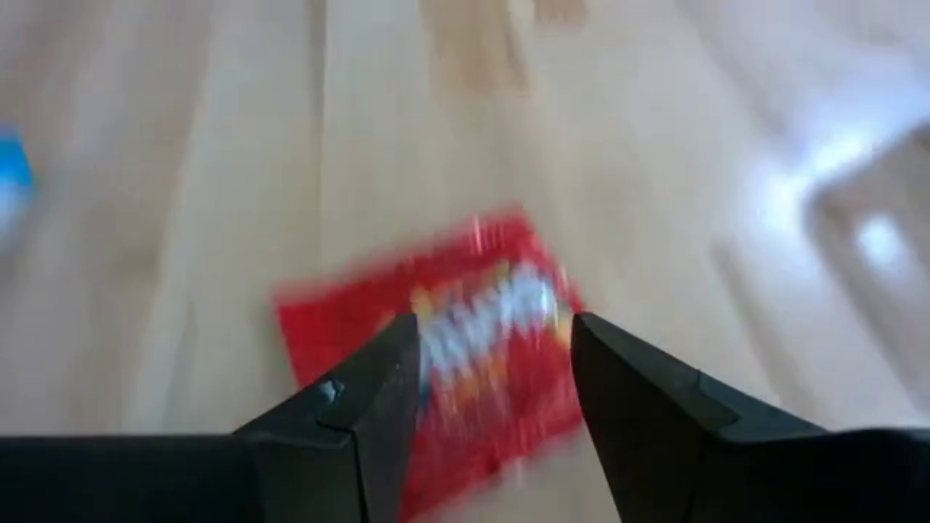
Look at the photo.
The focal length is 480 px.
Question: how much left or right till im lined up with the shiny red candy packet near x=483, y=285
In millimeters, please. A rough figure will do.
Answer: It's 5 mm to the left.

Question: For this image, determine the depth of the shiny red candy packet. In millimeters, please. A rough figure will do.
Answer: It's 146 mm away.

